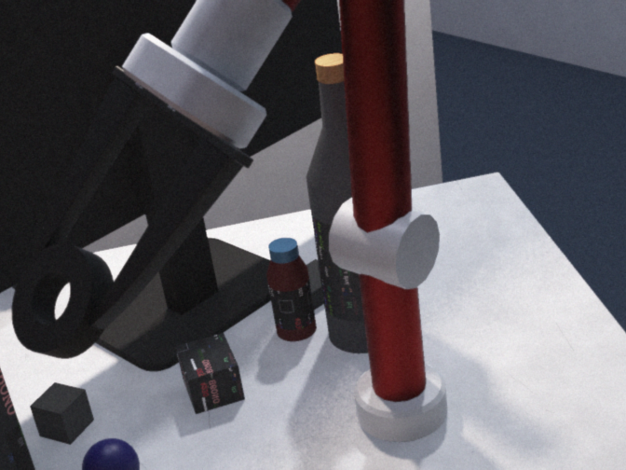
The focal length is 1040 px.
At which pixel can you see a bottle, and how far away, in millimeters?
(290,291), 1057 millimeters

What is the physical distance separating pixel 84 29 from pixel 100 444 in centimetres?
38.5

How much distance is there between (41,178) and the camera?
0.99m

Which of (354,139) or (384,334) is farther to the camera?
(384,334)

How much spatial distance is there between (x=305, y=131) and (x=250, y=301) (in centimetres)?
55.5

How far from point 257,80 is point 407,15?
1.621ft

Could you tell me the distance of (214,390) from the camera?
1.00m

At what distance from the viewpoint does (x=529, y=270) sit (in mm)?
1148

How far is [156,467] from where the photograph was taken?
0.95 metres

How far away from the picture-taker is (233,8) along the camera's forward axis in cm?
57.9

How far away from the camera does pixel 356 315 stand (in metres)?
1.03

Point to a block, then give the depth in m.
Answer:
(61, 413), 0.971 m

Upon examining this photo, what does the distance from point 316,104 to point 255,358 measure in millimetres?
338

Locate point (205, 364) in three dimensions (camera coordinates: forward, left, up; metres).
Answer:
(1.001, 0.104, -0.124)

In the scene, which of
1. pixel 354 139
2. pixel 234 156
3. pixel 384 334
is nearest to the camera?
pixel 234 156

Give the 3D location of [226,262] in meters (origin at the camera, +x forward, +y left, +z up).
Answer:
(1.225, 0.101, -0.032)

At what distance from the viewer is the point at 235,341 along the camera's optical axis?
1.10m

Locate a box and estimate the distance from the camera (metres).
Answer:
[210, 373], 0.988 metres

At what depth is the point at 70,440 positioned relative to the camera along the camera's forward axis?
0.99m

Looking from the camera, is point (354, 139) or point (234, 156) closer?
point (234, 156)
